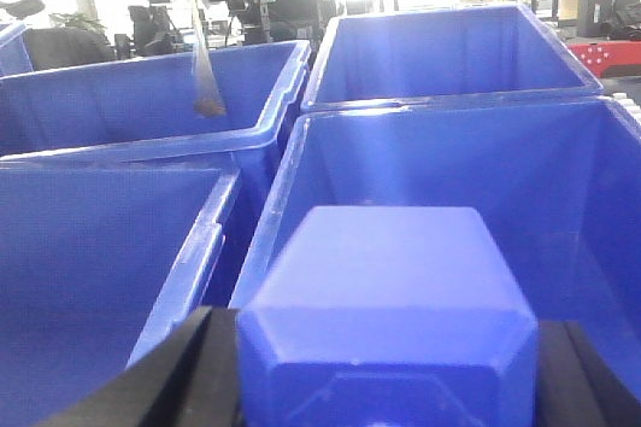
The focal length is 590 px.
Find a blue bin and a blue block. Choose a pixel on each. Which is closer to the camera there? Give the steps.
Blue bin: pixel (627, 256), depth: about 58.3 cm
Blue block: pixel (386, 364), depth: about 7.2 cm
Comparison: 7.2 < 58.3
Closer to the camera: blue block
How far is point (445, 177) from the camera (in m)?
0.688
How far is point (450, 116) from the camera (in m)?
0.654
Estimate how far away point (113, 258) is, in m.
0.613
